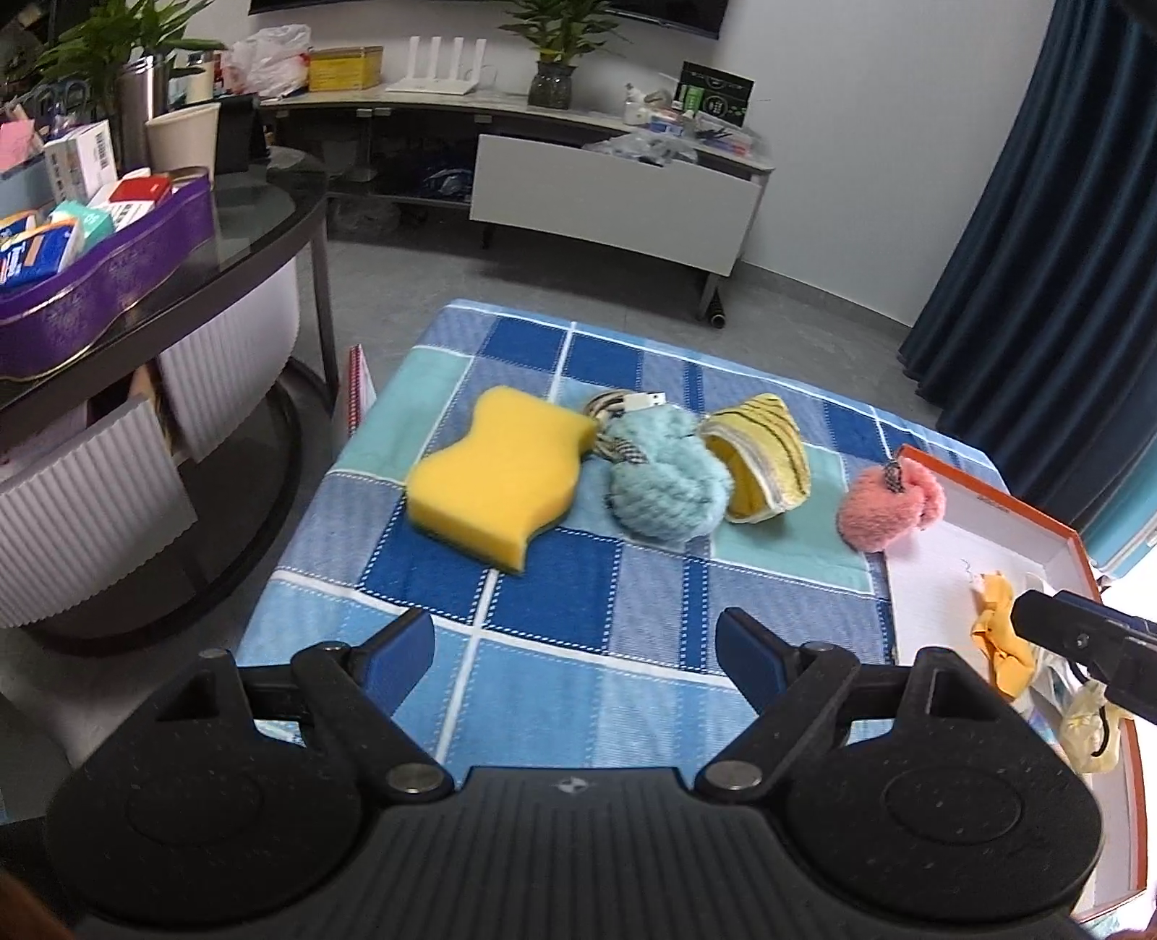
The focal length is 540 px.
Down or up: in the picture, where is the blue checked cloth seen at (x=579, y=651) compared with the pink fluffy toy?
down
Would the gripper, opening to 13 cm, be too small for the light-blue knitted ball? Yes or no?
no
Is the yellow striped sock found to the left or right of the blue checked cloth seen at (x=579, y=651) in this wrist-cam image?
right
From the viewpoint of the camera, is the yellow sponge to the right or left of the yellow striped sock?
left
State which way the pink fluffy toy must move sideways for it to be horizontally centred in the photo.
left
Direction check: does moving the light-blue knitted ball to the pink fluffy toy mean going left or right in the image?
right
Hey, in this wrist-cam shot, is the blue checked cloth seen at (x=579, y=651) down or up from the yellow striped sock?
down
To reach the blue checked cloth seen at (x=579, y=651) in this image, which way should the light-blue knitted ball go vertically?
down
